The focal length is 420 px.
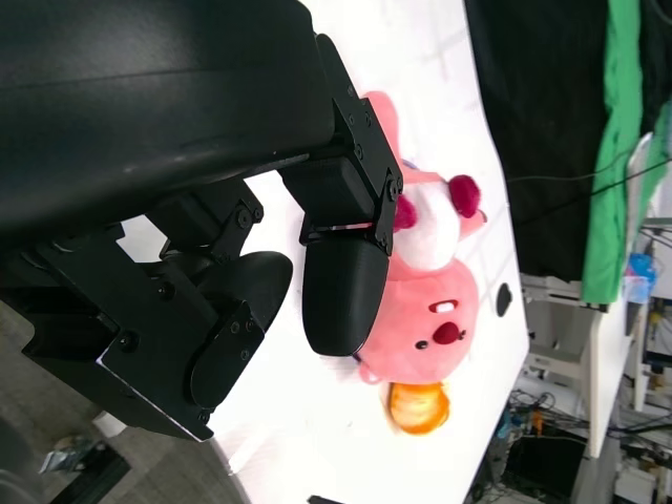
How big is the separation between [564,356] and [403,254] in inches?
48.86

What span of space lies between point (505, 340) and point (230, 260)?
2.301ft

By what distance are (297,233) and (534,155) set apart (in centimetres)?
72.7

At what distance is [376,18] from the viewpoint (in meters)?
0.384

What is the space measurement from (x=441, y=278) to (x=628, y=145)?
32.92 inches

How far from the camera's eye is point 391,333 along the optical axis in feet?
1.047

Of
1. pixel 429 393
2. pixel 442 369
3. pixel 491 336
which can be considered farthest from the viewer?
pixel 491 336

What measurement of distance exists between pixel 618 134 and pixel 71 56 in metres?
0.984

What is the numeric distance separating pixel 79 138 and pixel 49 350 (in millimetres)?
47

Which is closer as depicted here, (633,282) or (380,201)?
(380,201)

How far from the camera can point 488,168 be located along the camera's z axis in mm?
609

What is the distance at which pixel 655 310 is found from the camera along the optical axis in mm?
2930

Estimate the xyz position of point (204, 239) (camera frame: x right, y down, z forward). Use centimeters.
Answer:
(-4.1, -0.4, 12.3)

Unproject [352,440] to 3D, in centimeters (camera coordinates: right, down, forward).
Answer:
(1.0, 18.6, 40.8)

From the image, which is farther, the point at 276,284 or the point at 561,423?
the point at 561,423

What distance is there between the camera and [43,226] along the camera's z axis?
0.055 meters

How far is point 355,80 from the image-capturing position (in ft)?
1.208

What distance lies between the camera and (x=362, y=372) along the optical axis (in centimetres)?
35.4

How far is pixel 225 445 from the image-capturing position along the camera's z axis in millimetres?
293

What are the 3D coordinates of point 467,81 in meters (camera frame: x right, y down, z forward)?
(0.163, -0.222, 0.537)

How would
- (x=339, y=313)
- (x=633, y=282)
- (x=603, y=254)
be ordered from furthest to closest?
(x=633, y=282)
(x=603, y=254)
(x=339, y=313)

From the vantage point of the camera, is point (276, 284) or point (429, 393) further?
point (429, 393)

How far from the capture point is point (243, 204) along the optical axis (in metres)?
0.130
